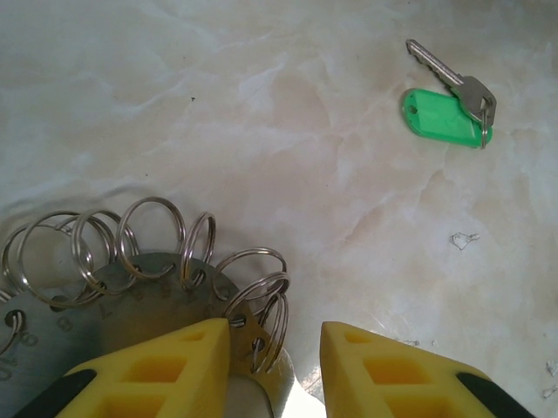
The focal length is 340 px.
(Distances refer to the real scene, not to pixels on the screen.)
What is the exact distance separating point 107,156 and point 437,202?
125 mm

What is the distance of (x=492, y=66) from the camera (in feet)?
0.552

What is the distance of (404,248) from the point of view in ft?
0.435

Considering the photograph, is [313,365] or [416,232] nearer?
[313,365]

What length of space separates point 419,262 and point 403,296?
0.61 inches

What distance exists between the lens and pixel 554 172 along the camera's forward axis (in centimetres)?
17.2

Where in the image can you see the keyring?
(132,297)

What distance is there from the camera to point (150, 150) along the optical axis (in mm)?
106

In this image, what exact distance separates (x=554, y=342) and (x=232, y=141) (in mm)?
167

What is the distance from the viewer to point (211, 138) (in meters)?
0.113

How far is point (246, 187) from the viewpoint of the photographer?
0.114 meters

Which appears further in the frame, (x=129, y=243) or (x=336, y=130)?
(x=336, y=130)

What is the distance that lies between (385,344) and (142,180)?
80 mm

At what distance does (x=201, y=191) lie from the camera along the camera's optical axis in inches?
4.29

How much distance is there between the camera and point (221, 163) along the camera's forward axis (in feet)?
0.370

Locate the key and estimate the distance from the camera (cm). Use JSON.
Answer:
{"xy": [475, 95], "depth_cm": 15.6}

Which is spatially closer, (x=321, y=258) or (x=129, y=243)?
(x=129, y=243)

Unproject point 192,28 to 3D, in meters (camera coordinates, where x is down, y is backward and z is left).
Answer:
(-0.063, -0.117, 0.028)

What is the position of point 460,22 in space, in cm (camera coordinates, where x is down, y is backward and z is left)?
(-9.3, -16.6, -9.2)
